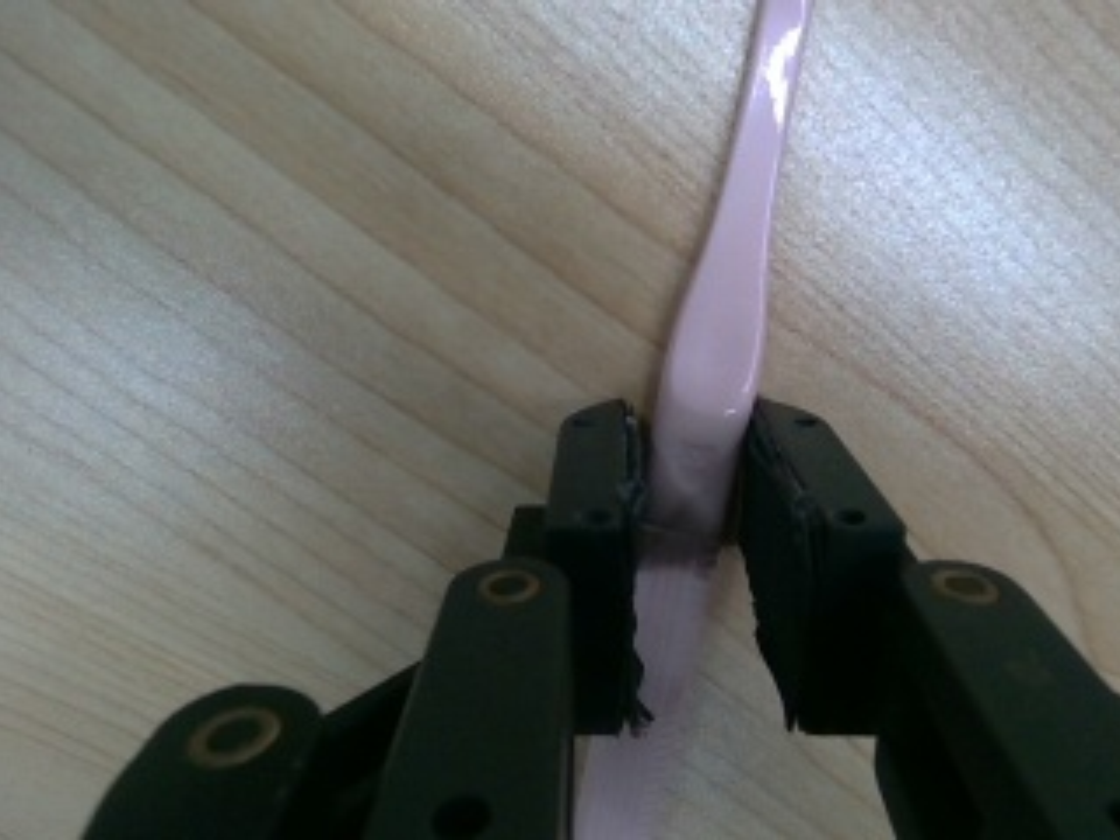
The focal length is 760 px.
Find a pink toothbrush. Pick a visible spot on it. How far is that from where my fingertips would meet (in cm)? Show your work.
Where the fingertips would meet: at (681, 463), depth ≈ 11.2 cm
Pink toothbrush: at (712, 358), depth ≈ 8.8 cm
Ahead = object depth − fingertip depth = 8.8 − 11.2 = -2.4 cm
Right of the fingertips ≈ 0.2 cm
Down from the fingertips ≈ -1.3 cm
Total distance = √(ahead² + right² + down²) = √((-2.4)² + 0.2² + (-1.3)²) = 2.7 cm
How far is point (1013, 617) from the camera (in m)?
0.063
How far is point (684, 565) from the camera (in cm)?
9.4
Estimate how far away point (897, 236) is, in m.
0.100
